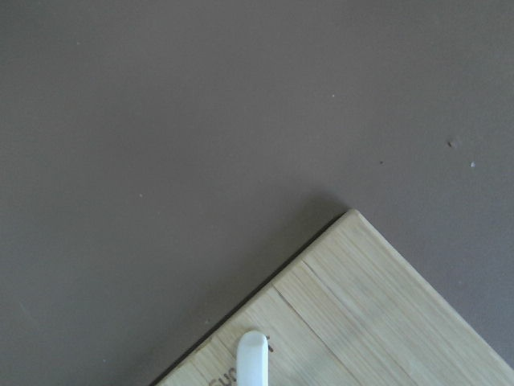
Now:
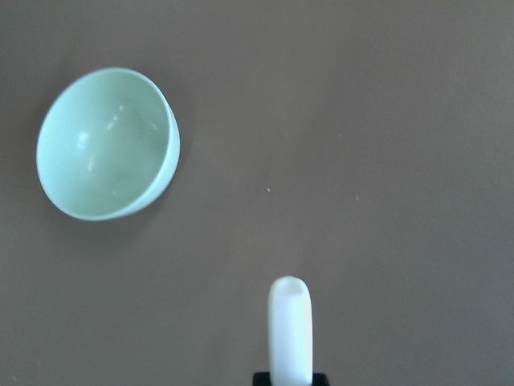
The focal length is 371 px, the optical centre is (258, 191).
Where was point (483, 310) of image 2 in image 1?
[295, 93]
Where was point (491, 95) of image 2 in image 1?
out of view
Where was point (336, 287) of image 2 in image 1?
[149, 31]
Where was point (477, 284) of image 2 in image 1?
[300, 62]
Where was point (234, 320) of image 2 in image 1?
[31, 44]
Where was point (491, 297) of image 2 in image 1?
[309, 80]
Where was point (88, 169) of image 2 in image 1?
out of view
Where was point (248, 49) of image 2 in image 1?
out of view
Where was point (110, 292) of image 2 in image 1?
out of view
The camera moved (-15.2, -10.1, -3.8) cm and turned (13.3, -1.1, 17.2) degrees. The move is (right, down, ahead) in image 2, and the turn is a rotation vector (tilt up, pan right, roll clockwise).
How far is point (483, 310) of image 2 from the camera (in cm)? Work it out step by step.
Match in image 1: (295, 93)
Lens distortion: small
Without the rotation = (295, 93) rotated by (-13.3, 1.1, -17.2) degrees = (284, 173)
Shift in x = 284 - 483 = -199 px
Pixels from centre = 284 - 258 = 26 px
Depth = (focal length * move right - pixels from centre * move ahead) / shift = (371 * (-15.2) - 26 * (-3.8)) / (-199) = (-5639.2 - (-98.8)) / (-199) = -5540.4 / (-199) = 27.8 cm
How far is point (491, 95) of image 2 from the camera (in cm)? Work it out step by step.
Match in image 1: out of view, so can't triangulate
Depth ~ 30.2 cm
